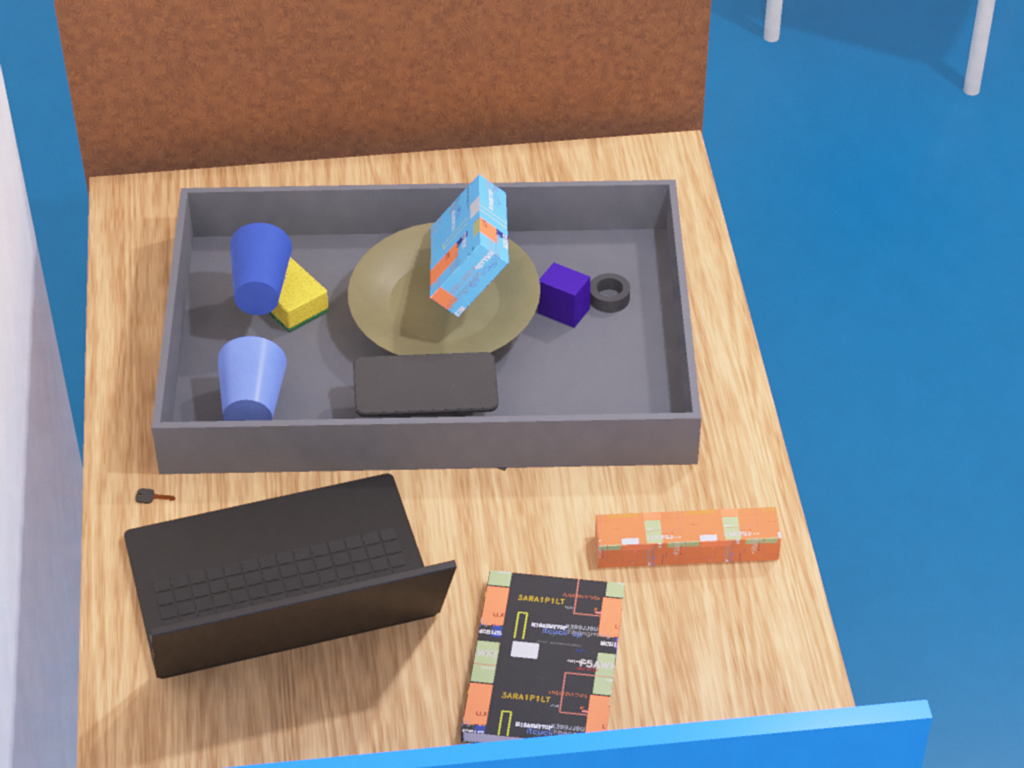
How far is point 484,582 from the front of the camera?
8.071ft

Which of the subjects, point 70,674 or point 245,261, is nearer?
point 245,261

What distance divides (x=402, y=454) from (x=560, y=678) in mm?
349

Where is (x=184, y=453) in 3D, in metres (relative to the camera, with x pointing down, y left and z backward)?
(0.077, 0.361, -2.548)

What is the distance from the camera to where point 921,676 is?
3.223 meters

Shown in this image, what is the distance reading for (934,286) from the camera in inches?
148.74

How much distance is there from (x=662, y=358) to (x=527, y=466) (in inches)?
9.10

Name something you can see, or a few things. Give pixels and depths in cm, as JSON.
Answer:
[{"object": "block", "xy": [564, 295], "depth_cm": 269.8}]

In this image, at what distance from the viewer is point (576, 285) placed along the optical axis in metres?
2.699

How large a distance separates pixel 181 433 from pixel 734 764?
0.767 metres

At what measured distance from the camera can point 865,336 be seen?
369.7 cm

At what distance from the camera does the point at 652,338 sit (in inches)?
106.86

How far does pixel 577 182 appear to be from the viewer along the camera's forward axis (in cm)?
280.1

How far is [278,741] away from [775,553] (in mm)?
567

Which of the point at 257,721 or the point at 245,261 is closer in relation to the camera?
the point at 257,721

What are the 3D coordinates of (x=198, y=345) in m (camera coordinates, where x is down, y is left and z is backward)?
(-0.045, 0.368, -2.710)

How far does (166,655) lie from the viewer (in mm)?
2281

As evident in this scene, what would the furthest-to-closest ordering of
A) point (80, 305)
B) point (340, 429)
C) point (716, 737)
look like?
point (80, 305) → point (340, 429) → point (716, 737)
